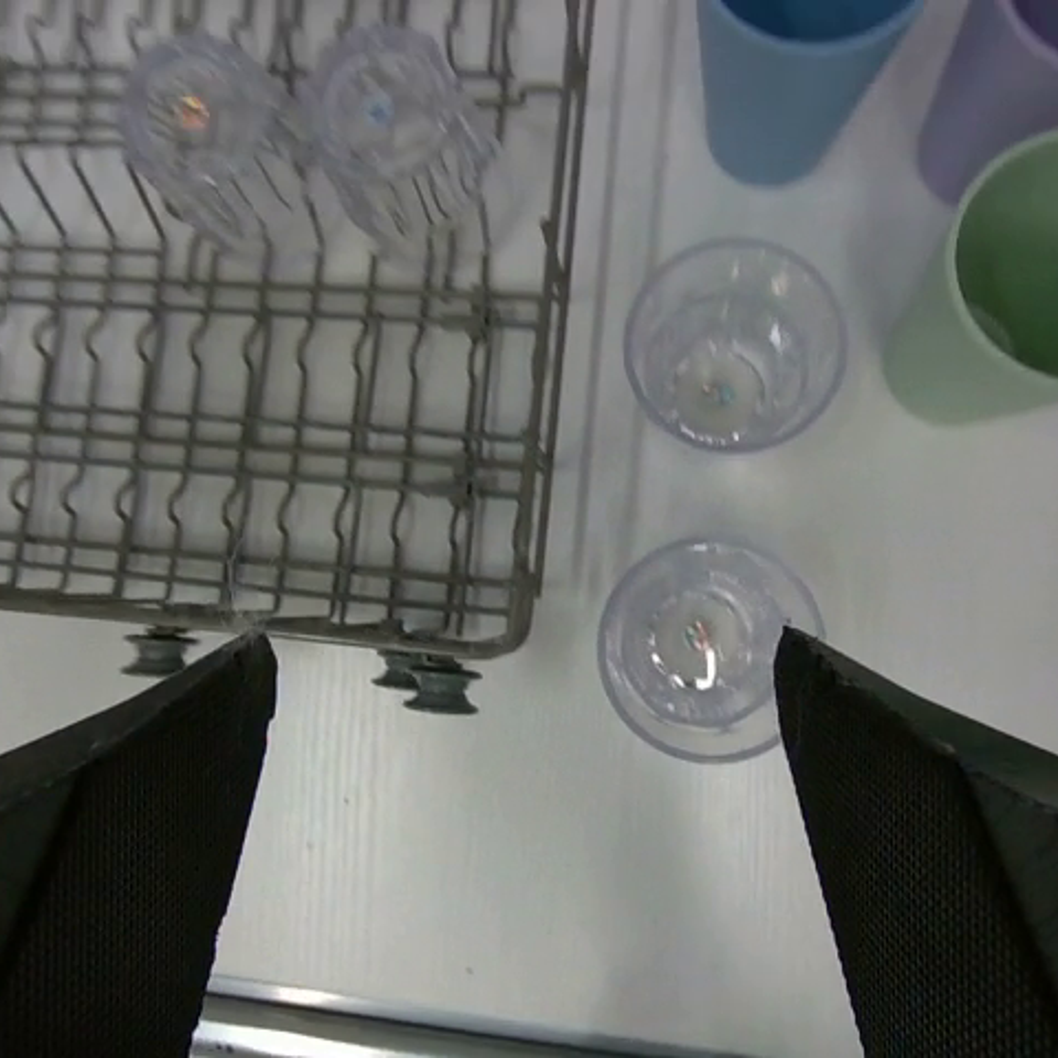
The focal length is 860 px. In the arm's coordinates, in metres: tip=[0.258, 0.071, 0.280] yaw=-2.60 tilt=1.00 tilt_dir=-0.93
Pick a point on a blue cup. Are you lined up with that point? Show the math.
Blue cup: at (790, 87)
Spot straight below the gripper: (608, 645)
Gap right in the picture ≈ 0.077 m
Gap up in the picture ≈ 0.204 m
Picture right, in the arm's axes = (cos(yaw), sin(yaw)) = (cos(-2.60), sin(-2.60)) = (-0.857, -0.516)
Picture up, in the arm's axes = (-sin(yaw), cos(yaw)) = (0.516, -0.857)
Move = gap right × picture right + gap up × picture up = 0.077 × (-0.857, -0.516) + 0.204 × (0.516, -0.857) = (0.039, -0.215) m
Target = tip + move = (0.258, 0.071) + (0.039, -0.215) = (0.297, -0.144) m
Distance to move = √(0.039² + (-0.215)²) = 0.219 m
Lined up (within 0.02 m)? 0.219 ≥ 0.02, so no
